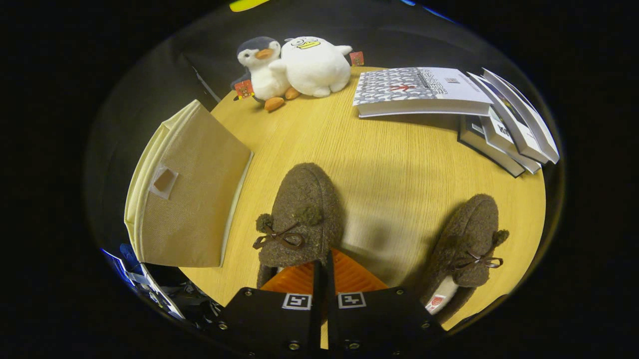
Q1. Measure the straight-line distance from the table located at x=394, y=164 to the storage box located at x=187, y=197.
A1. 0.296 m

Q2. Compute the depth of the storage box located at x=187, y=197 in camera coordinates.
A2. 0.162 m

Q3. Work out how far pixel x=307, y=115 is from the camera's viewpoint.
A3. 0.309 m

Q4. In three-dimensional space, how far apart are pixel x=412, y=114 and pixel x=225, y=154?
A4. 0.343 m

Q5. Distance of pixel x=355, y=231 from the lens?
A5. 0.199 m

